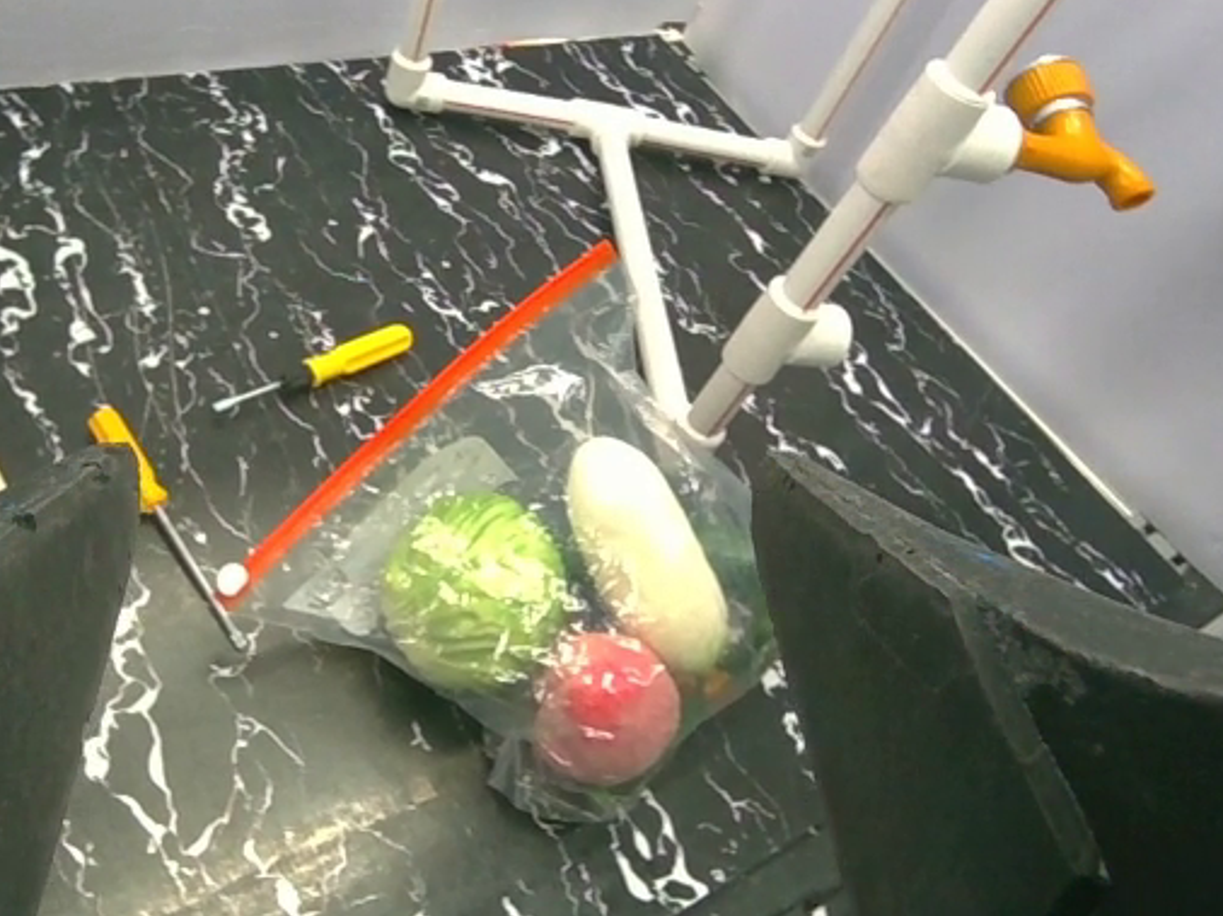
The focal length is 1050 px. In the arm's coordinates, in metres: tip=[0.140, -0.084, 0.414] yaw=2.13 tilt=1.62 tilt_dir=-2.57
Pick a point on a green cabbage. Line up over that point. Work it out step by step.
Green cabbage: at (472, 569)
Going straight down, the gripper lands: below the picture
Gap right in the picture ≈ 0.098 m
Gap up in the picture ≈ 0.184 m
Picture right, in the arm's axes = (cos(yaw), sin(yaw)) = (cos(2.13), sin(2.13)) = (-0.531, 0.848)
Picture up, in the arm's axes = (-sin(yaw), cos(yaw)) = (-0.848, -0.531)
Move = gap right * picture right + gap up * picture up = 0.098 * (-0.531, 0.848) + 0.184 * (-0.848, -0.531) = (-0.208, -0.015) m
New position = tip + move = (0.140, -0.084) + (-0.208, -0.015) = (-0.068, -0.099) m
Distance to move = sqrt((-0.208)^2 + (-0.015)^2) = 0.209 m
Lined up to begin with (within 0.02 m)? 0.209 >= 0.02, so no
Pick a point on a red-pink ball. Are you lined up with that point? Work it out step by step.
Red-pink ball: at (607, 716)
Going straight down, the gripper lands: below the picture
Gap right in the picture ≈ 0.163 m
Gap up in the picture ≈ 0.116 m
Picture right, in the arm's axes = (cos(yaw), sin(yaw)) = (cos(2.13), sin(2.13)) = (-0.531, 0.848)
Picture up, in the arm's axes = (-sin(yaw), cos(yaw)) = (-0.848, -0.531)
Move = gap right * picture right + gap up * picture up = 0.163 * (-0.531, 0.848) + 0.116 * (-0.848, -0.531) = (-0.185, 0.077) m
New position = tip + move = (0.140, -0.084) + (-0.185, 0.077) = (-0.045, -0.007) m
Distance to move = sqrt((-0.185)^2 + 0.077^2) = 0.200 m
Lined up (within 0.02 m)? 0.200 >= 0.02, so no
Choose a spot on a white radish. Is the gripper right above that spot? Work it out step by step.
White radish: at (644, 552)
Going straight down, the gripper lands: below the picture
Gap right in the picture ≈ 0.184 m
Gap up in the picture ≈ 0.195 m
Picture right, in the arm's axes = (cos(yaw), sin(yaw)) = (cos(2.13), sin(2.13)) = (-0.531, 0.848)
Picture up, in the arm's axes = (-sin(yaw), cos(yaw)) = (-0.848, -0.531)
Move = gap right * picture right + gap up * picture up = 0.184 * (-0.531, 0.848) + 0.195 * (-0.848, -0.531) = (-0.263, 0.052) m
New position = tip + move = (0.140, -0.084) + (-0.263, 0.052) = (-0.123, -0.032) m
Distance to move = sqrt((-0.263)^2 + 0.052^2) = 0.268 m
Lined up (within 0.02 m)? 0.268 >= 0.02, so no
